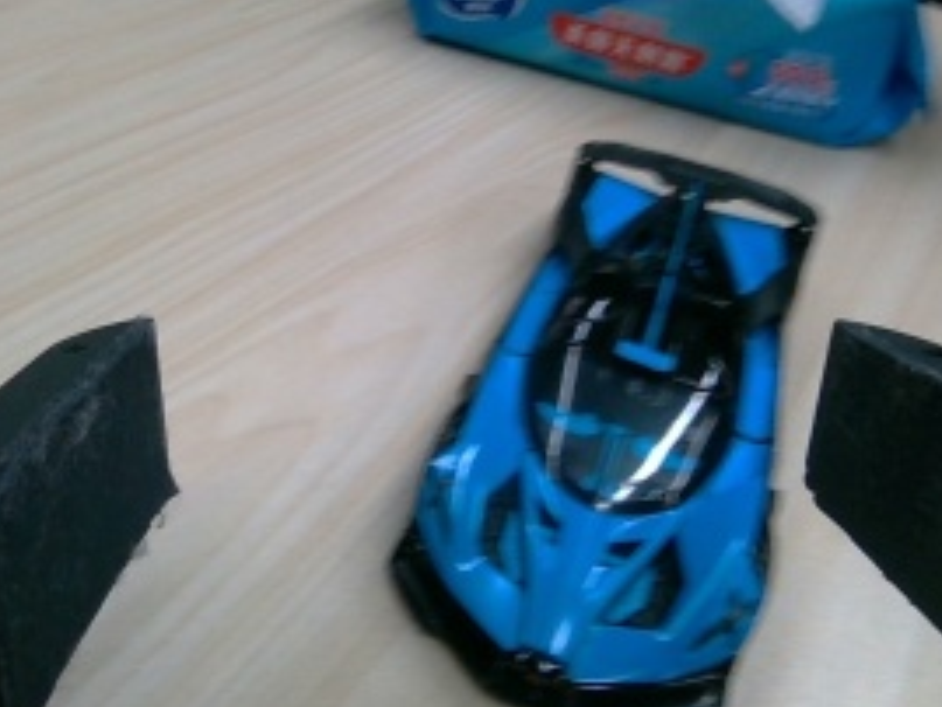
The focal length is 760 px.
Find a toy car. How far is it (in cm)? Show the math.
Position in the image: (583, 551)
Edges: (473, 385), (770, 492)
Size in pixels = √((770 − 473)² + (492 − 385)²) = 316 px
Real size ≈ 6.3 cm
Distance = focal length × real size ÷ size in pixels = 760 × 6.3 ÷ 316 = 15.2 cm
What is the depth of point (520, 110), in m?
0.299
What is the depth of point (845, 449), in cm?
9.3
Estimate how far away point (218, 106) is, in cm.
28.0
